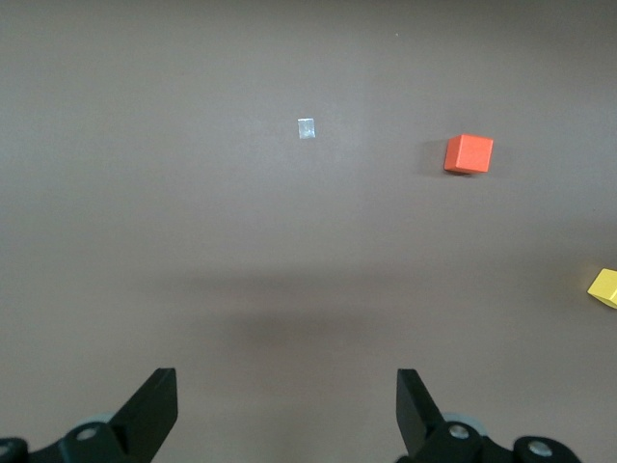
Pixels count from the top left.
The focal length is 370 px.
Answer right or left: where is the yellow cube at (603, 288) relative to the orange block at (468, 154) in the photo?
Answer:
right
Is the orange block at (468, 154) under 4.6 in across?
Answer:
yes
In the image, should the orange block at (468, 154) move up or down to reach the yellow cube at (603, 288)?
Answer:
down
